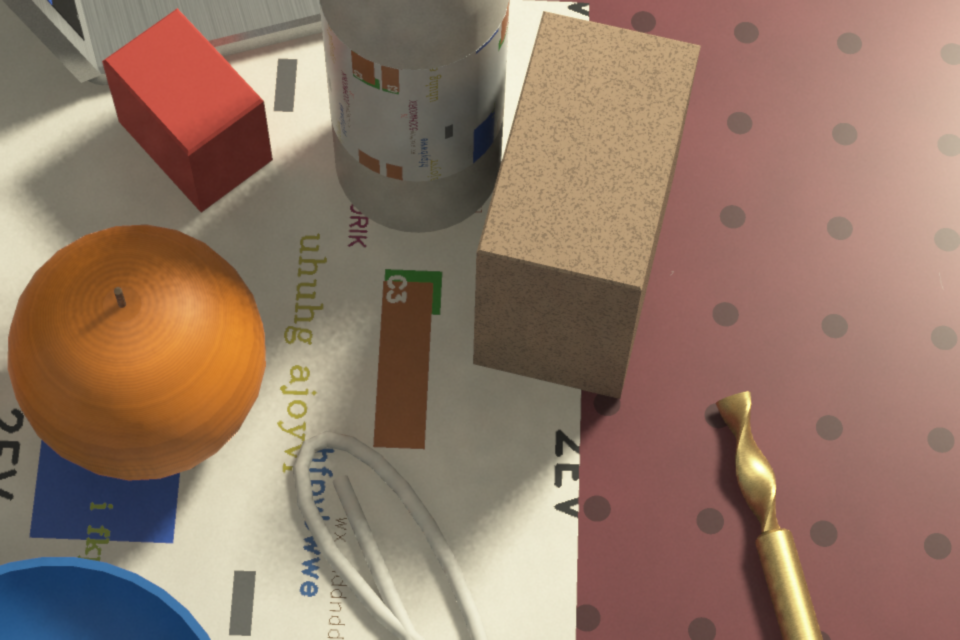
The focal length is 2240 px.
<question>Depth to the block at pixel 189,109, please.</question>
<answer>That's 76.2 cm.</answer>
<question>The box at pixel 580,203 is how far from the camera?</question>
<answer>Around 69.8 cm.</answer>
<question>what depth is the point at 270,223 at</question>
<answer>Approximately 79.5 cm.</answer>
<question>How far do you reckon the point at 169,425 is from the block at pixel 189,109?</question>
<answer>Straight line: 12.0 cm.</answer>
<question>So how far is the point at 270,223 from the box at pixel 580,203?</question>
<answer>14.4 cm or so.</answer>
